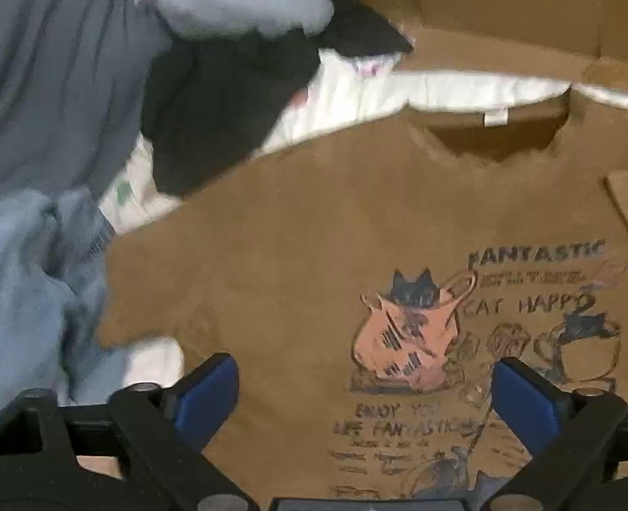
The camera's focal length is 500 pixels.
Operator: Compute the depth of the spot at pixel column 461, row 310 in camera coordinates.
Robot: Close to 380 millimeters.
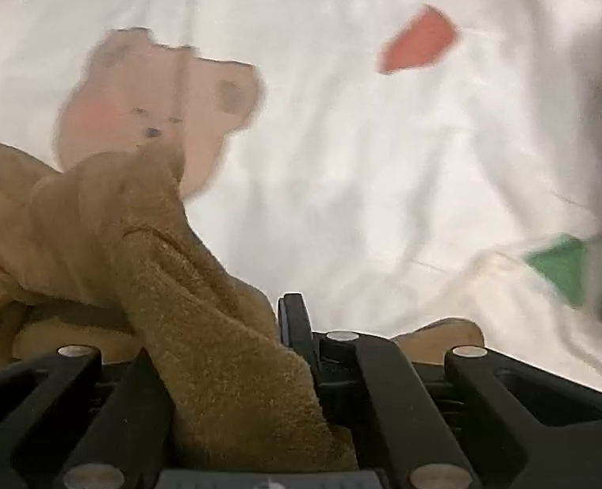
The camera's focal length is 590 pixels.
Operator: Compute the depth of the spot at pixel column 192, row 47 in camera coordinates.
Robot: Close to 515 millimeters.
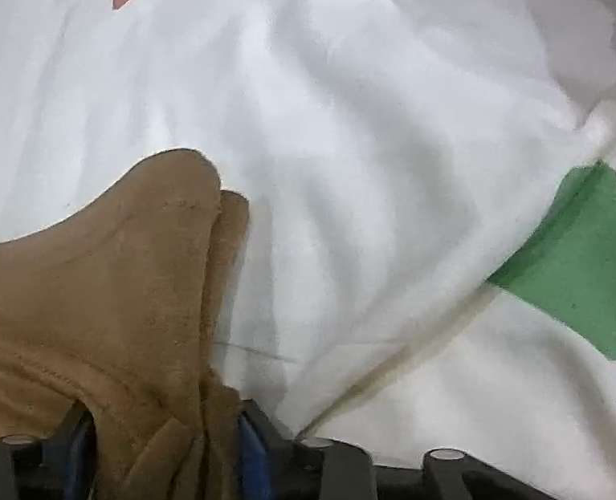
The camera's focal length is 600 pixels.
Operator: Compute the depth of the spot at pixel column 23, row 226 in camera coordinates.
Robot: Close to 220 millimeters.
